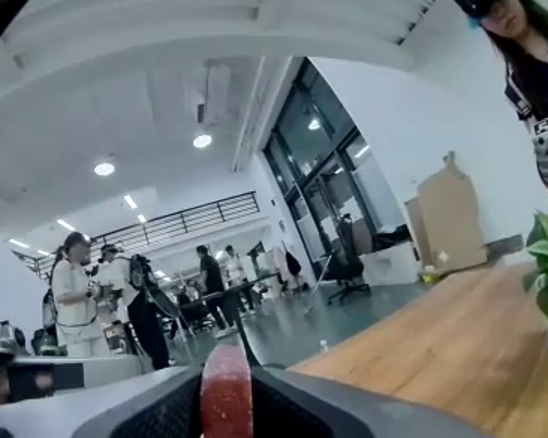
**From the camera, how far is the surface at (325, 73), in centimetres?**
Close to 374.9cm.

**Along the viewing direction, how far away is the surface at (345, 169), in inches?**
Roughly 173.6in.

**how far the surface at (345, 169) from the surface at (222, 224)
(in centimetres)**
I get 367.5cm.

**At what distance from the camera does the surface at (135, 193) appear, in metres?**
Maybe 5.972m.

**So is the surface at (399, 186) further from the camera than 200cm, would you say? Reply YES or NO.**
YES.

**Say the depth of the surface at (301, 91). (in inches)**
192.3in from the camera.

